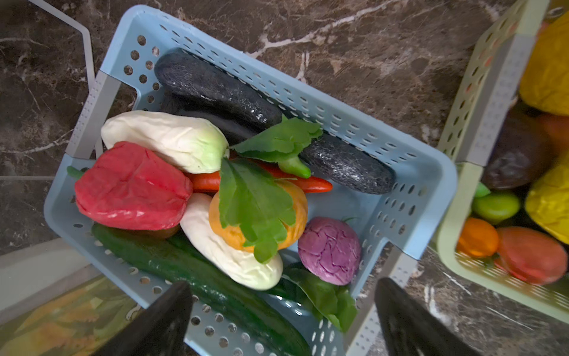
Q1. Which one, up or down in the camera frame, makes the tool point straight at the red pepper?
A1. up

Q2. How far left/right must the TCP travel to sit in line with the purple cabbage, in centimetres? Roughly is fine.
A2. 4 right

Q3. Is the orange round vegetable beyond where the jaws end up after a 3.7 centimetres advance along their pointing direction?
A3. yes

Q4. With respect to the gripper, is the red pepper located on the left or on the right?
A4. left

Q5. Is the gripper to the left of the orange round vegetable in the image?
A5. yes

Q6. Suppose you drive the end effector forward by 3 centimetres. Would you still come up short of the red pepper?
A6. yes

